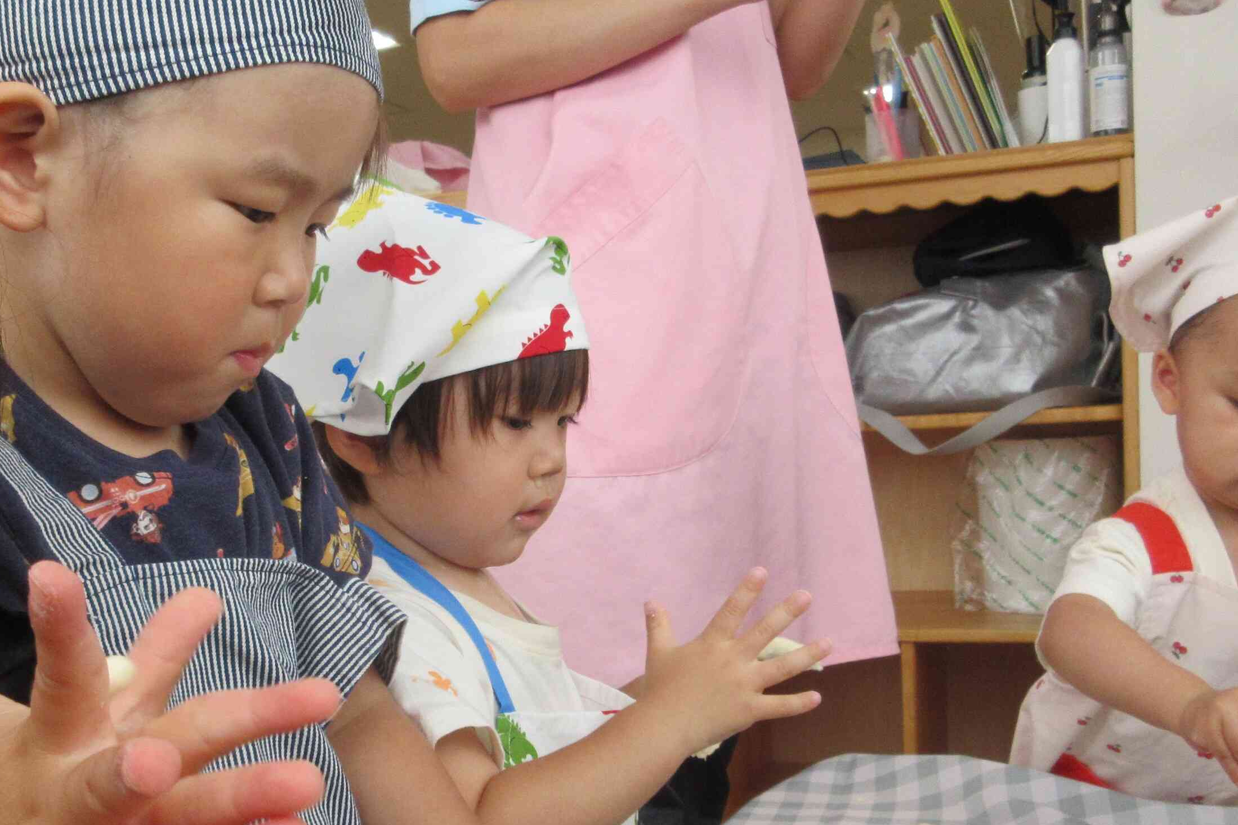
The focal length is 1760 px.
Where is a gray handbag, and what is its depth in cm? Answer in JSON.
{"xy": [985, 353], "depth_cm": 219.2}
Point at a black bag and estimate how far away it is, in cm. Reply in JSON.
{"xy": [995, 243], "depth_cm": 222.0}
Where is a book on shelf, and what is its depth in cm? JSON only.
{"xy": [956, 88], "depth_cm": 219.0}
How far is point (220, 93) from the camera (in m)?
0.964
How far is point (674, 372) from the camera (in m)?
1.525
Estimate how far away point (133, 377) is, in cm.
97.9
